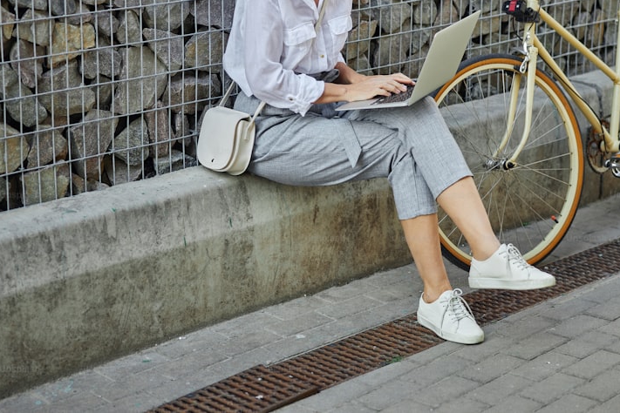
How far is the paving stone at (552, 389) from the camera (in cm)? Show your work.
Edges: (521, 393), (585, 380)
Real size ≈ 21.5 cm
Size in pixels = sqrt((585 - 521)^2 + (393 - 380)^2) = 65 px
Focal length ≈ 1130 px
Distance = focal length * real size / size in pixels = 1130 * 21.5 / 65 = 373.8 cm
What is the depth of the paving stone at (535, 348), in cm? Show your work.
Edges: (512, 355), (559, 335)
Real size ≈ 18.4 cm
Size in pixels = sqrt((559 - 512)^2 + (355 - 335)^2) = 51 px
Distance = focal length * real size / size in pixels = 1130 * 18.4 / 51 = 407.7 cm
